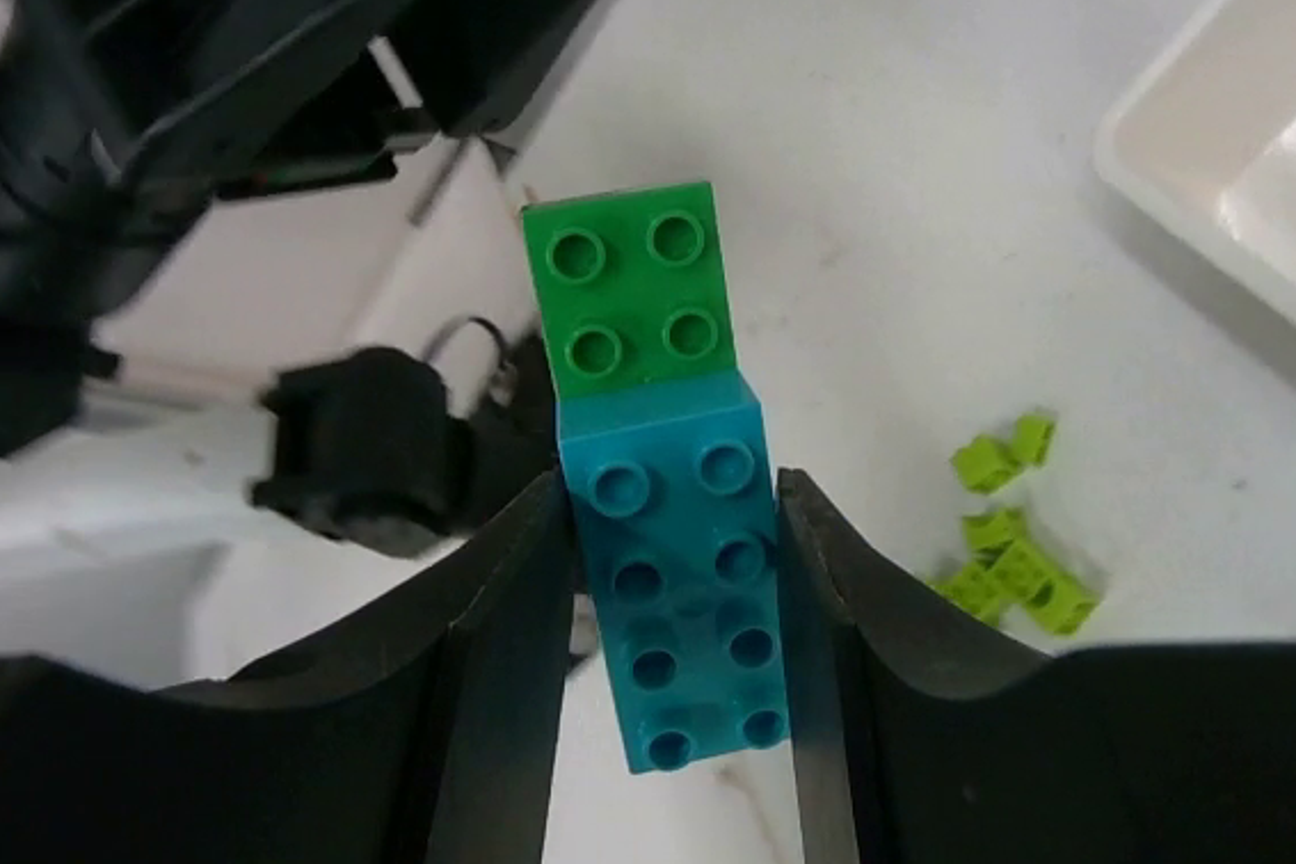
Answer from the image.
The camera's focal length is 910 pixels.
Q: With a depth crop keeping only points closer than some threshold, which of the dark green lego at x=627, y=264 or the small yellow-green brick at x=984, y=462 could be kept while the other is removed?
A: The dark green lego.
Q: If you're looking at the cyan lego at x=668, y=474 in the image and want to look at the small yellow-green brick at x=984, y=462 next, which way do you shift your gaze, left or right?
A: Right.
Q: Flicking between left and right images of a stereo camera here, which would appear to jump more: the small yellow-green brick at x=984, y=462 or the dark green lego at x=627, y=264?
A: The dark green lego.
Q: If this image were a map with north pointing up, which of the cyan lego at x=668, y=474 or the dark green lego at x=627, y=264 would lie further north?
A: The dark green lego.
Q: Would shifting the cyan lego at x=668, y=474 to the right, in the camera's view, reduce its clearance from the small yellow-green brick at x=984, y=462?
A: Yes.
